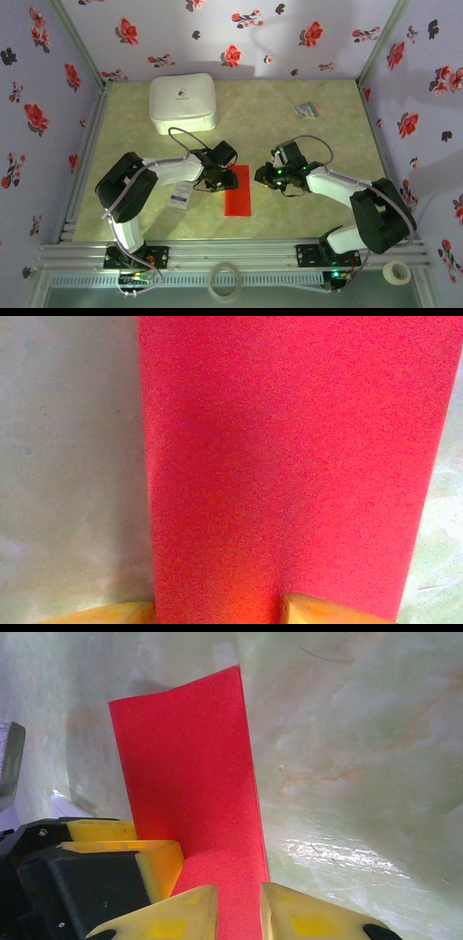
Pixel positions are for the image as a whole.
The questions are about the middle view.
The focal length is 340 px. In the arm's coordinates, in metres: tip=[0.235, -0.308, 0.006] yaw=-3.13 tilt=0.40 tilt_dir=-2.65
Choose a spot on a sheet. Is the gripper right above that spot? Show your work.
Sheet: at (295, 430)
Where the gripper would land: (212, 588)
Offset right in the image ≈ 0.018 m
Offset up in the image ≈ 0.045 m
Image right, in the arm's axes = (cos(yaw), sin(yaw)) = (cos(-3.13), sin(-3.13)) = (-1.000, -0.012)
Image up, in the arm's axes = (-sin(yaw), cos(yaw)) = (0.012, -1.000)
Move = offset right · image right + offset up · image up = 0.018 · (-1.000, -0.012) + 0.045 · (0.012, -1.000) = (-0.017, -0.045) m
Goal = tip + move = (0.235, -0.308) + (-0.017, -0.045) = (0.218, -0.353) m
Distance to move = √((-0.017)² + (-0.045)²) = 0.048 m
Lined up (within 0.02 m)? 0.048 ≥ 0.02, so no
